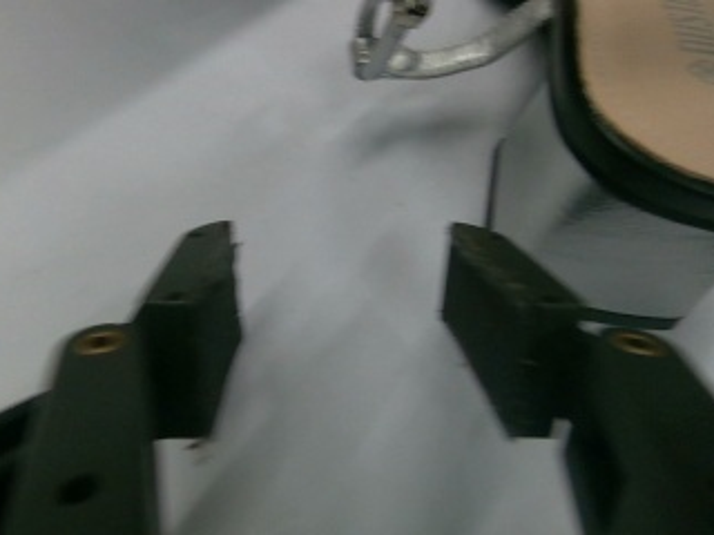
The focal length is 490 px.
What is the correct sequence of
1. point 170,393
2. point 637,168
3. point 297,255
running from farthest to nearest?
point 297,255 → point 637,168 → point 170,393

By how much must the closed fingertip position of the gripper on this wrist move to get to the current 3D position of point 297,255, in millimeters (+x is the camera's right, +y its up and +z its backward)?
(-15, 5, -20)

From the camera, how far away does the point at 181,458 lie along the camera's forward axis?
105 mm

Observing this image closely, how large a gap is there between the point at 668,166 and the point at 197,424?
0.314ft

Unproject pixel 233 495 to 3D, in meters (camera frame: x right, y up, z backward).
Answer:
(-0.027, -0.050, -0.103)

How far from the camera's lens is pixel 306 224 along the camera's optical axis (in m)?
0.137

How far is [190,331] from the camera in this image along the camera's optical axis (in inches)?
2.79

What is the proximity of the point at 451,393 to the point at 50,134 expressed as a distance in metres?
0.139

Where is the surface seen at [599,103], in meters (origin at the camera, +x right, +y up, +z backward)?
(0.048, 0.033, -0.101)

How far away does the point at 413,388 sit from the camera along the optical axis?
0.390 ft

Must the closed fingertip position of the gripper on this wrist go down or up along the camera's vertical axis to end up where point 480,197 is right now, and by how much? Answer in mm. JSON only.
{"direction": "up", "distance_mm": 23}

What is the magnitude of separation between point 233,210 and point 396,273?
1.93 inches

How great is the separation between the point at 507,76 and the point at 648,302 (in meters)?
0.092

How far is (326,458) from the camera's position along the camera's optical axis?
10.9 centimetres

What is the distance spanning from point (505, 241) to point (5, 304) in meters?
0.121

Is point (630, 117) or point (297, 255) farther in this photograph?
point (297, 255)

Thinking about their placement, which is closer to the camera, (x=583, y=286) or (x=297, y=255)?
(x=583, y=286)

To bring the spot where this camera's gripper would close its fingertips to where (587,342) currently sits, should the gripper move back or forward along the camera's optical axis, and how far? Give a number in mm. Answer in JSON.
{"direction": "back", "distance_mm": 37}

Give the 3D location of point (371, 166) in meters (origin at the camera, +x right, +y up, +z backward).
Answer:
(0.004, 0.031, -0.149)

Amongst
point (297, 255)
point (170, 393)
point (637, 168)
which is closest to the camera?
point (170, 393)

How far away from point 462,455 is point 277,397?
4.5 centimetres

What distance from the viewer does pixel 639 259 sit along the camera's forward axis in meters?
0.114

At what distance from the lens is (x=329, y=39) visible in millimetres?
174

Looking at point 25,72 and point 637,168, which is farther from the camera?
point 25,72

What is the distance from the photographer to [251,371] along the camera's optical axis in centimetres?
11.6

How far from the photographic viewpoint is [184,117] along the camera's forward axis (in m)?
0.150

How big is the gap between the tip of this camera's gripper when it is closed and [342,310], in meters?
0.017
